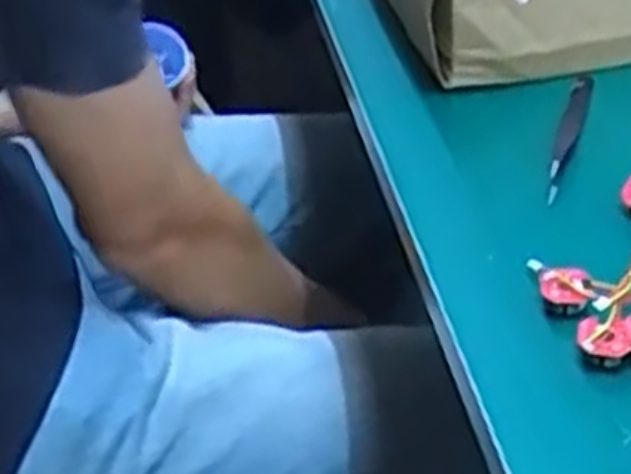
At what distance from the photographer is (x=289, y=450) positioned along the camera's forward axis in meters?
0.661

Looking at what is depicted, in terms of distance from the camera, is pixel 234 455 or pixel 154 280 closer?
pixel 234 455

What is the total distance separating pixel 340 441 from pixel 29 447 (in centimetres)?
17.8

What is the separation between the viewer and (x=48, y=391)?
0.611 m

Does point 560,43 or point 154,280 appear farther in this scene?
point 154,280

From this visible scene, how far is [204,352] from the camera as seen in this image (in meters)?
0.673

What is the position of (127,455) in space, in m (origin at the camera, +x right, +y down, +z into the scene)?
(-0.100, 0.115, 0.615)

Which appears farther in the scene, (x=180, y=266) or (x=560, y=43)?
(x=180, y=266)

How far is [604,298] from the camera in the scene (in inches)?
16.58

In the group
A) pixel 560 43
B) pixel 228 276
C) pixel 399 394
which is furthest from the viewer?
pixel 228 276

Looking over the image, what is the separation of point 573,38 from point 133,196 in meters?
0.250

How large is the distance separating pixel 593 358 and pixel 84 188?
305 millimetres

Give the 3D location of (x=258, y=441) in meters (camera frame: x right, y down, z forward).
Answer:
(-0.032, 0.116, 0.652)

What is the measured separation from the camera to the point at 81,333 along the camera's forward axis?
636 mm

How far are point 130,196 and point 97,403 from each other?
0.112 m

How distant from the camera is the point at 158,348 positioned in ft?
2.176

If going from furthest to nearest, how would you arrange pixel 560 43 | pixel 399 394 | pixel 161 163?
pixel 399 394 > pixel 161 163 > pixel 560 43

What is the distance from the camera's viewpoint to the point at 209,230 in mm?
704

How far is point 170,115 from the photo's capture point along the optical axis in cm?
58.8

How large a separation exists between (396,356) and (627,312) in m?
0.296

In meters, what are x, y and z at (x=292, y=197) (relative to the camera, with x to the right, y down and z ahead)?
(-0.017, -0.030, 0.855)

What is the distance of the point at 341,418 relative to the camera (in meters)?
0.674

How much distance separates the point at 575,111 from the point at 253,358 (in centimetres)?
25.0
